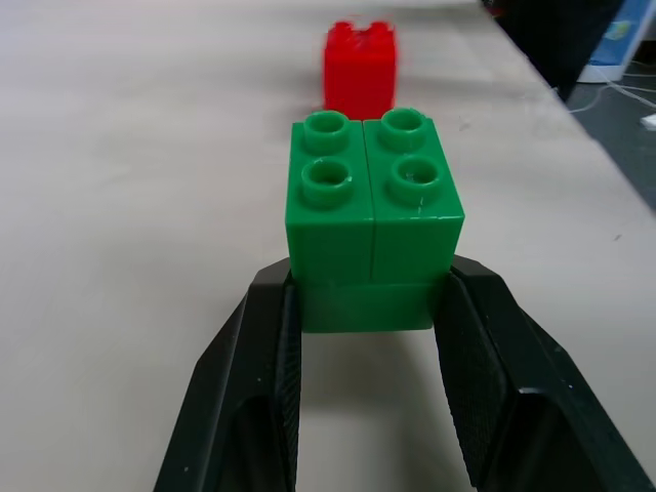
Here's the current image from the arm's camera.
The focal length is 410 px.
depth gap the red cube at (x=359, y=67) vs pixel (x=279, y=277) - 0.073 m
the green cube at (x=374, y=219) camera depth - 0.074 m
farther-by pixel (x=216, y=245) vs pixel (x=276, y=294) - 0.053 m
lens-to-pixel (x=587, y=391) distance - 0.060 m
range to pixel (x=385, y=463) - 0.085 m
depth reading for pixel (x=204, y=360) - 0.069 m
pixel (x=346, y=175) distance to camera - 0.079 m
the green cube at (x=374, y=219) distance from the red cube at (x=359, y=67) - 0.106 m
